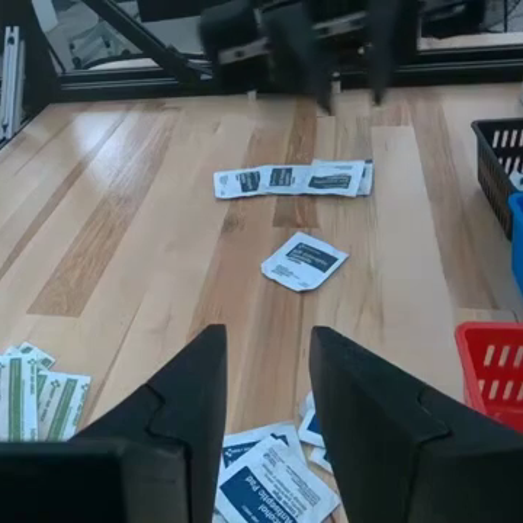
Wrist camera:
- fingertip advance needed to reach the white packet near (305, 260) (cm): 24.7
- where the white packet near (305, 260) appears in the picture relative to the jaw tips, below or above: above
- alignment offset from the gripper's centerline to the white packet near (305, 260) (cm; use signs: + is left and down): -5.2, 7.2
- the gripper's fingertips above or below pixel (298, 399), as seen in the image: above
